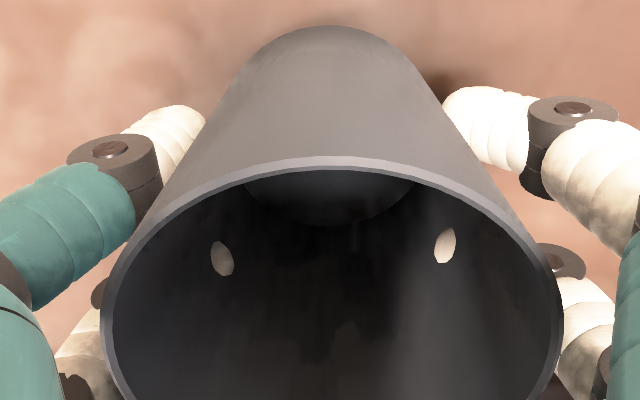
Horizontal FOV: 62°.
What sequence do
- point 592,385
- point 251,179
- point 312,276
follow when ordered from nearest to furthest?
1. point 251,179
2. point 592,385
3. point 312,276

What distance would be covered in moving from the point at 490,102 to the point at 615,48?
87 mm

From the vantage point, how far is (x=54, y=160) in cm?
19.2

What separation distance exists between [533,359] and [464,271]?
0.035 metres

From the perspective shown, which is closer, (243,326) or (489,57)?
(243,326)

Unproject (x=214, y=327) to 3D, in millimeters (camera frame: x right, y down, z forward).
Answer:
(-25, 30, 126)

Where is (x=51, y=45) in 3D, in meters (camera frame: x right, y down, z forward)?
(-0.085, -0.049, 0.171)

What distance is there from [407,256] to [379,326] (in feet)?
0.077

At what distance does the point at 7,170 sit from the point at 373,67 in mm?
148

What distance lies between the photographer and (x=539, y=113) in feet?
0.339

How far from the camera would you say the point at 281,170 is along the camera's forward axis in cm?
7.1

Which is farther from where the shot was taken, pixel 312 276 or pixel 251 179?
pixel 312 276

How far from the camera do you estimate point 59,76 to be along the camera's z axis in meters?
0.176

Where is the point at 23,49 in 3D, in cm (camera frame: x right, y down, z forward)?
(-9.4, -4.8, 17.1)

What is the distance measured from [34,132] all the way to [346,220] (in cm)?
11.2

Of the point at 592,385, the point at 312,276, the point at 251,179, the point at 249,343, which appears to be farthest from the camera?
the point at 312,276

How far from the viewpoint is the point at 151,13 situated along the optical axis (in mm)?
166

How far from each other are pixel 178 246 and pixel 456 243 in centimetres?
6.7

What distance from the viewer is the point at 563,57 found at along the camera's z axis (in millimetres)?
172

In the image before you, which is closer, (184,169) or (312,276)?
(184,169)

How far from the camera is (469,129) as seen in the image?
115 mm

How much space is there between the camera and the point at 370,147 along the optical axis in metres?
0.074

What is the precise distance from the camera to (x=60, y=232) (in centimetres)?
8.7
